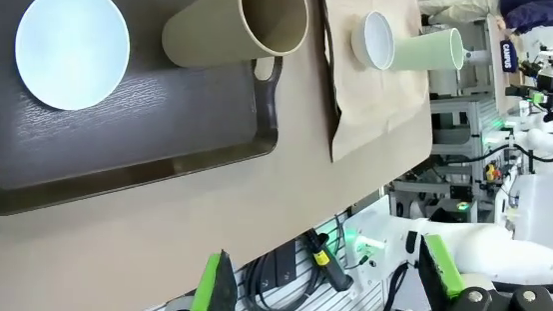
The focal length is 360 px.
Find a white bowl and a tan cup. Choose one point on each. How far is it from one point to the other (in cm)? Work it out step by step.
White bowl: at (371, 39), depth: about 71.5 cm
Tan cup: at (239, 32), depth: about 30.4 cm
Difference across the image: about 20.3 cm
Depth difference = 71.5 - 30.4 = 41.1 cm
Distance = sqrt(difference across the image^2 + depth difference^2) = sqrt(20.3^2 + 41.1^2) = 45.8 cm
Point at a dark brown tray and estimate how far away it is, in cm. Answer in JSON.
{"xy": [174, 121], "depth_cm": 42.7}
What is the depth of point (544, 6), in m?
2.019
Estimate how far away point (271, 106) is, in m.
0.555
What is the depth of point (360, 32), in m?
0.692
